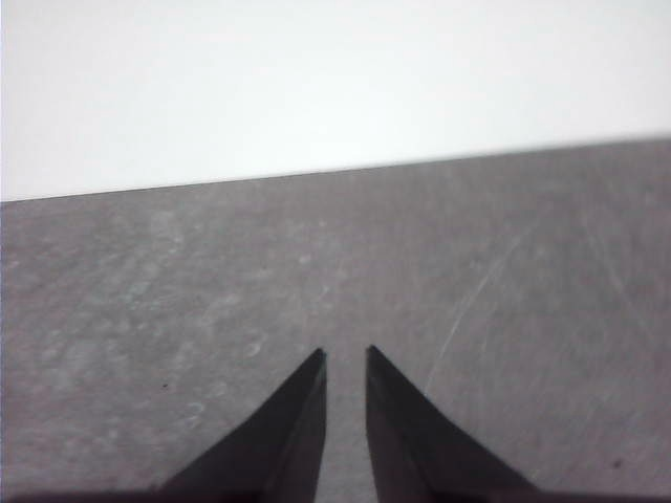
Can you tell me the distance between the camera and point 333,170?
0.723 metres

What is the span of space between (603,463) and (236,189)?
0.566 m

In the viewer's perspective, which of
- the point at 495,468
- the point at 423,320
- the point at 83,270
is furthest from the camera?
the point at 83,270

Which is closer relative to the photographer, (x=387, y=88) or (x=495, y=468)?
(x=495, y=468)

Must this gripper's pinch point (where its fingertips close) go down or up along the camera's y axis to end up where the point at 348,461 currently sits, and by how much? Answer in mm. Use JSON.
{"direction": "down", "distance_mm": 90}

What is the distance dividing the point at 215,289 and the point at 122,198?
0.349 meters

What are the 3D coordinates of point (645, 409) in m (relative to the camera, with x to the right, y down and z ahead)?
(0.178, 0.094, 0.280)

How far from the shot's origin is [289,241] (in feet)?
1.721

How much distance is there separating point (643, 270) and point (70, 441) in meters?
0.454

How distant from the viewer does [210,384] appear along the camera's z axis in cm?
33.4

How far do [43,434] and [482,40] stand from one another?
636mm

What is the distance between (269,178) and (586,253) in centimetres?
45.1

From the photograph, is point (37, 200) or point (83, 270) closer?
point (83, 270)

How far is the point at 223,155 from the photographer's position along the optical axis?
27.74 inches

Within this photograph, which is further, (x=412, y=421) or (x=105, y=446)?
(x=105, y=446)

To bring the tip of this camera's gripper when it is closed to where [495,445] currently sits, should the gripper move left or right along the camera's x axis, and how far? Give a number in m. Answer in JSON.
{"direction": "right", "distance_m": 0.084}

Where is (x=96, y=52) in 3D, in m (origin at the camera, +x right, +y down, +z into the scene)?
(-0.331, -0.265, 0.636)

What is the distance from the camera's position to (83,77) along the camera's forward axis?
2.134ft

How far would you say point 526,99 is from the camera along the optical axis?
0.666 m

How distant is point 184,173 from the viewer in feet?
2.355

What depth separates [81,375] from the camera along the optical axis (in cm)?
35.4

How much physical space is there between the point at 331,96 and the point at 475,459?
2.107 ft

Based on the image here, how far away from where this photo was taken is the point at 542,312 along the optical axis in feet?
1.209

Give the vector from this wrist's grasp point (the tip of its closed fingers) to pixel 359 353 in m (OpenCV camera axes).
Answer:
(0.010, 0.047, 0.224)

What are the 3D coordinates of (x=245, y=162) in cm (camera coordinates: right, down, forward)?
(-14.7, -13.1, 71.0)

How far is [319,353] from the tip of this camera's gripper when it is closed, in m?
0.008

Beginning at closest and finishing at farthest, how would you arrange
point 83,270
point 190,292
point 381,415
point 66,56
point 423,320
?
point 381,415 < point 423,320 < point 190,292 < point 83,270 < point 66,56
